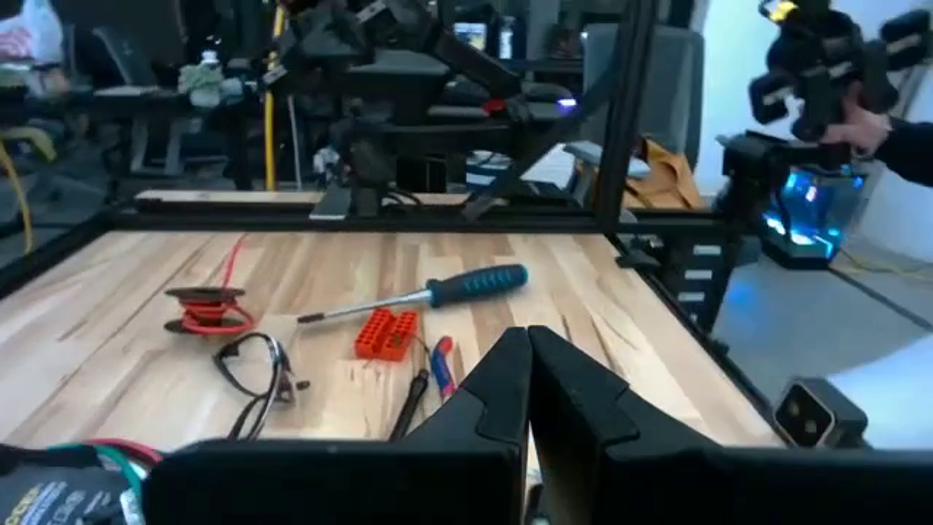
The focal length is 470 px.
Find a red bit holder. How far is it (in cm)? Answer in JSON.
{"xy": [387, 334], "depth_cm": 46.7}
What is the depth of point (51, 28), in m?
2.641
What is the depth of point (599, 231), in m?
0.745
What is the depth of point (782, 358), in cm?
177.8
